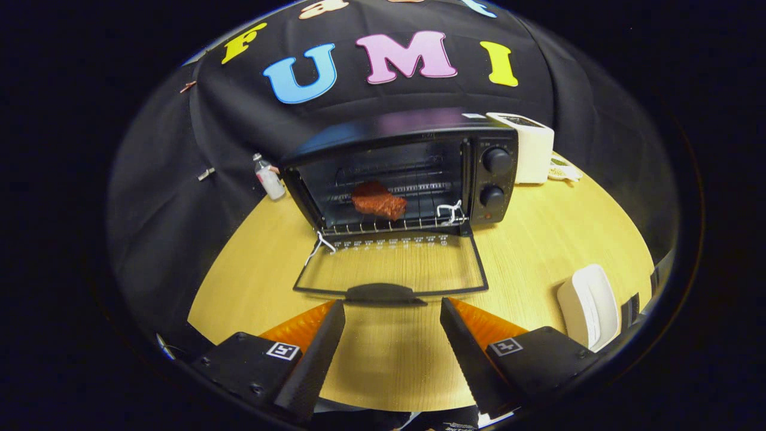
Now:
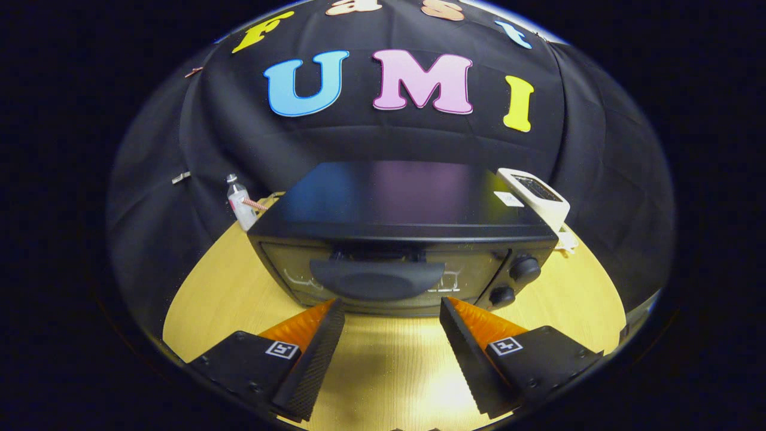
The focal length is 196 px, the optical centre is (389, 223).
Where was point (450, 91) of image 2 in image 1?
[432, 60]
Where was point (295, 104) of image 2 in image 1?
[300, 92]
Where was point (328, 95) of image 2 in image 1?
[326, 80]
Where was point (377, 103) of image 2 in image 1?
[370, 79]
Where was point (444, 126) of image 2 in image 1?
[436, 88]
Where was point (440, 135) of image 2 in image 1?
[437, 97]
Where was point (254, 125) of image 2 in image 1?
[263, 118]
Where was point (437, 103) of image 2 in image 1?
[423, 71]
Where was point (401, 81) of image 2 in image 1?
[386, 59]
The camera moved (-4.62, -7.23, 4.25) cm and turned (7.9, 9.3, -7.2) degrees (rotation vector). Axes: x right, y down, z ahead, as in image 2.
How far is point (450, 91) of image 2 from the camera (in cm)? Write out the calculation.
Match in image 1: (432, 60)
Lens distortion: too large to triangulate
Depth ≈ 55.7 cm
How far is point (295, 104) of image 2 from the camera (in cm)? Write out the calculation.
Match in image 1: (300, 92)
Lens distortion: too large to triangulate
Depth ≈ 54.8 cm
